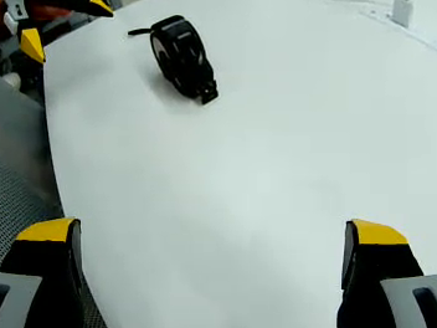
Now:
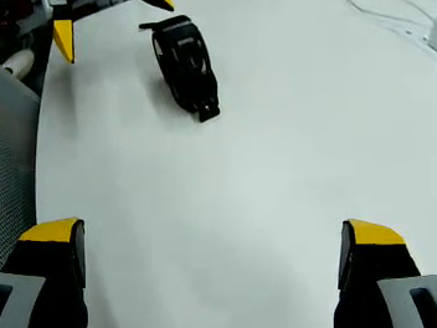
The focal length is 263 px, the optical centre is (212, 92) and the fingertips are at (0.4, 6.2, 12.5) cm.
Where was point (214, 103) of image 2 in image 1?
[212, 87]
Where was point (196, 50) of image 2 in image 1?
[194, 42]
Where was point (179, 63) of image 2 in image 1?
[180, 55]
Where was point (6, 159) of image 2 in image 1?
[20, 166]
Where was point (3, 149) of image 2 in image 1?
[16, 157]
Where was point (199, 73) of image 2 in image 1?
[196, 64]
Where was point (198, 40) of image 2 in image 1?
[194, 33]
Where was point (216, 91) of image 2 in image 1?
[213, 77]
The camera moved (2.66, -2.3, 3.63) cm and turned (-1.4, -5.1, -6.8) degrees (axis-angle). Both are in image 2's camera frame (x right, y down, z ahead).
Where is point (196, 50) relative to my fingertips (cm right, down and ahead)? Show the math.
Match in image 1: (194, 42)
Lens distortion: small
With the camera's turn undone = (194, 42) rotated by (1.4, 5.1, 6.8) degrees = (224, 35)
Parallax in x = 224 - 196 = 28 px
Pixels from centre = 224 - 212 = 12 px
Depth = (focal length * move right - pixels from centre * move ahead) / parallax = (263 * 2.66 - 12 * 3.63) / 28 = (699.58 - 43.56) / 28 = 656.02 / 28 = 23.4 cm
Right of the camera = (x - centre x) * depth / focal length = (196 - 212) * 23.4 / 263 = -1.4 cm
Down from the camera = (y - centre y) * depth / focal length = (50 - 92) * 23.4 / 263 = -3.7 cm
From the fingertips = (right, down, depth) - fingertips = (-1.4, -3.7, 23.4) - (0.4, 6.2, 12.5) = (-1.8, -9.9, 10.9) cm
If I closed now, would that point be between the fingertips? no
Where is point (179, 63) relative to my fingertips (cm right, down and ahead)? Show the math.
Match in image 1: (180, 55)
Lens distortion: small
With the camera's turn undone = (180, 55) rotated by (1.4, 5.1, 6.8) degrees = (208, 47)
Parallax in x = 208 - 179 = 29 px
Pixels from centre = 208 - 212 = -4 px
Depth = (focal length * move right - pixels from centre * move ahead) / parallax = (263 * 2.66 - (-4) * 3.63) / 29 = (699.58 - (-14.52)) / 29 = 714.1 / 29 = 24.6 cm
Right of the camera = (x - centre x) * depth / focal length = (179 - 212) * 24.6 / 263 = -3.1 cm
Down from the camera = (y - centre y) * depth / focal length = (63 - 92) * 24.6 / 263 = -2.7 cm
From the fingertips = (right, down, depth) - fingertips = (-3.1, -2.7, 24.6) - (0.4, 6.2, 12.5) = (-3.5, -8.9, 12.1) cm
If I closed now, would that point be between the fingertips? no
